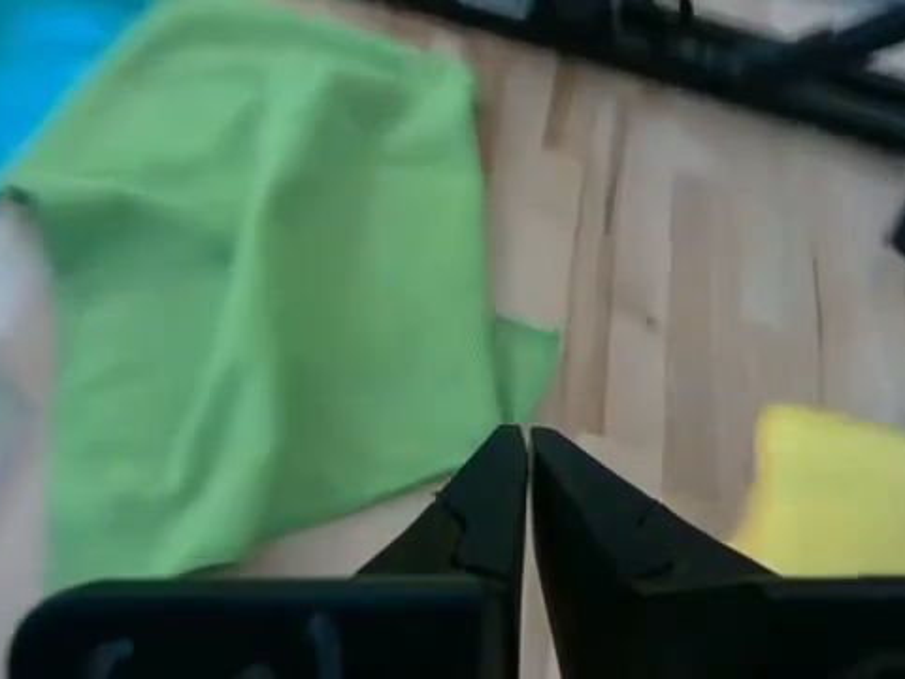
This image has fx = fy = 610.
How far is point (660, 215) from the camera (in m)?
0.37
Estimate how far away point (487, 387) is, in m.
0.28
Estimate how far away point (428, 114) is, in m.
0.36
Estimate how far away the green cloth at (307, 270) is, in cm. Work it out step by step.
Physical size ≈ 20.3 cm
Endpoints: (54, 301), (483, 250)
Size in the image = √((483 - 54)² + (301 - 250)²) = 432 px
Distance = focal length × physical size / size in the image = 610 × 20.3 / 432 = 28.7 cm
